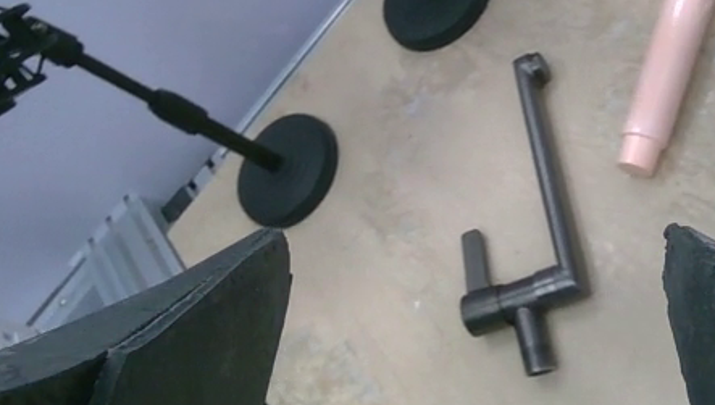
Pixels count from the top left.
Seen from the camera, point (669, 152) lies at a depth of 17 in.
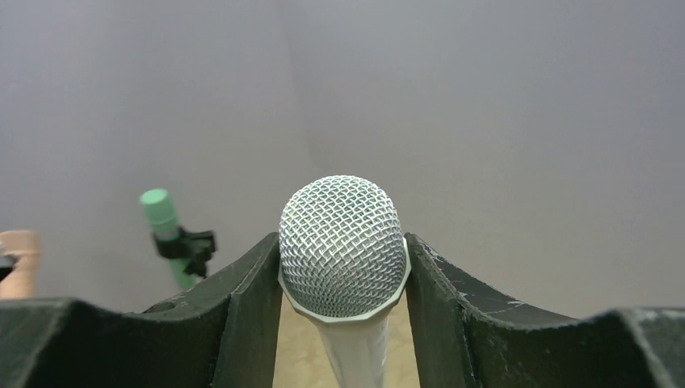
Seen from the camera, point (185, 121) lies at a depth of 26 in.
